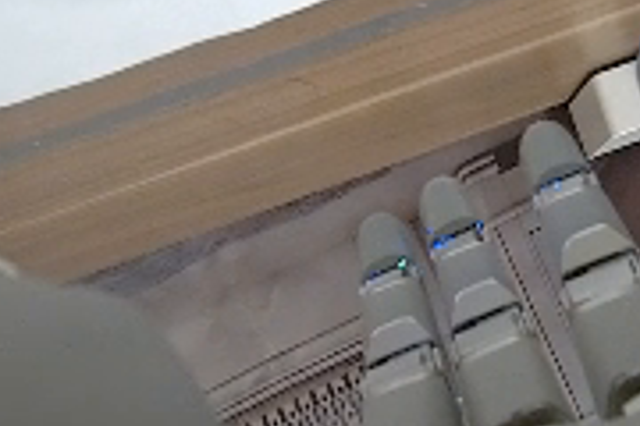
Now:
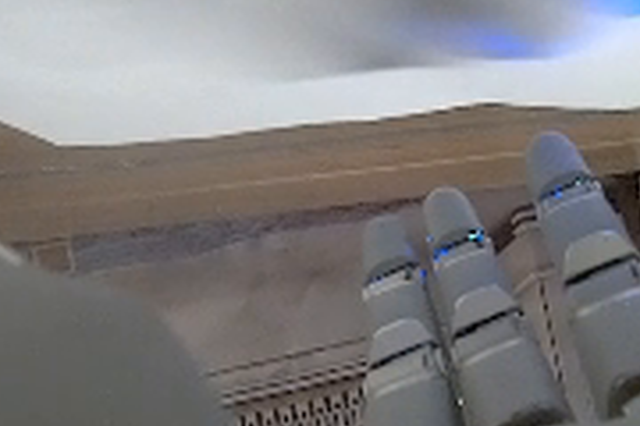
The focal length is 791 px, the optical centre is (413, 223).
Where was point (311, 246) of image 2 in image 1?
[268, 247]
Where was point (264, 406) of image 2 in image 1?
[257, 411]
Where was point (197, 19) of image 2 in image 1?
out of view
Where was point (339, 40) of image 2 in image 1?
out of view
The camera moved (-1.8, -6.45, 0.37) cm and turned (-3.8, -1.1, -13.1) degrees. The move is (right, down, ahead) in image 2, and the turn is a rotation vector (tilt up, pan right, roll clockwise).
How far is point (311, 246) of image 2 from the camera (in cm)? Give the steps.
In image 1: (268, 247)
Lens distortion: small
With the camera's turn undone = (268, 247) rotated by (3.8, 1.1, 13.1) degrees = (288, 163)
Shift in y = 163 - 246 = -83 px
Pixels from centre = 163 - 223 = -60 px
Depth = (focal length * move down - pixels from centre * move ahead) / shift = (791 * (-6.45) - (-60) * 0.37) / (-83) = (-5101.95 - (-22.2)) / (-83) = -5079.75 / (-83) = 61.2 cm
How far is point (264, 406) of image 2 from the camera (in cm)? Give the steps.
In image 1: (257, 411)
Lens distortion: small, but non-square pixels can throw off triangulation
Depth ~ 59.4 cm
